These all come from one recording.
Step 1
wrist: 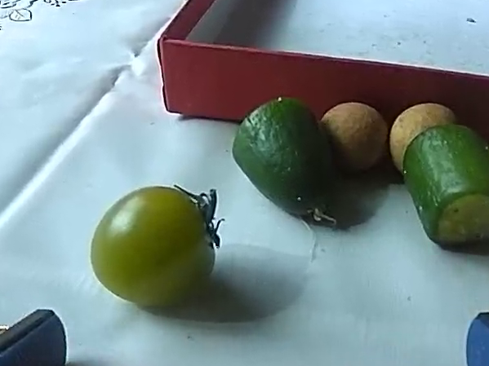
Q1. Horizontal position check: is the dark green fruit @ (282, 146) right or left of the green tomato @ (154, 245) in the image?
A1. Right.

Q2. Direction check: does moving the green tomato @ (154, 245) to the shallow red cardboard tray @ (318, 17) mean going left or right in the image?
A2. Right.

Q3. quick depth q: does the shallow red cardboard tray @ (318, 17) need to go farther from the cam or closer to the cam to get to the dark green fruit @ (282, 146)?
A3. Closer.

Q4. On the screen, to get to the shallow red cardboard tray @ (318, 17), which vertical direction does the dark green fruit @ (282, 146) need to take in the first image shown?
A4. Up.

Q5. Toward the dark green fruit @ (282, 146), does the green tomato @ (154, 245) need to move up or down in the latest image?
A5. Up.

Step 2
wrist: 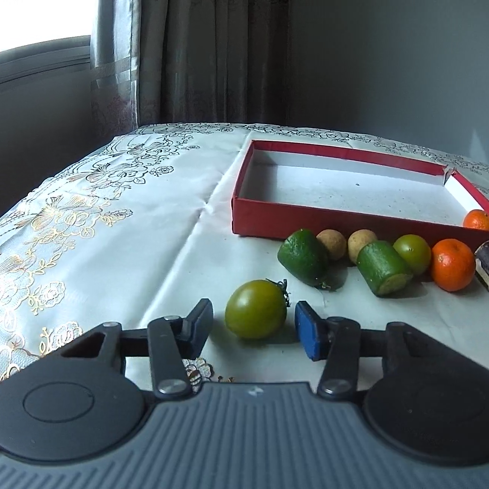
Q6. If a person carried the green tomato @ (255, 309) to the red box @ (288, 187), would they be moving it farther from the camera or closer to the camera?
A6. Farther.

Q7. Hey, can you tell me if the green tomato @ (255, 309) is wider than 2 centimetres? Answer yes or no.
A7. Yes.

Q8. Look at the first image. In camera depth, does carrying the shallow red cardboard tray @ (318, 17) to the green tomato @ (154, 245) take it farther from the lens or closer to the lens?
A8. Closer.

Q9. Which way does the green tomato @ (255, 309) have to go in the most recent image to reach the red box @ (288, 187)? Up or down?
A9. Up.

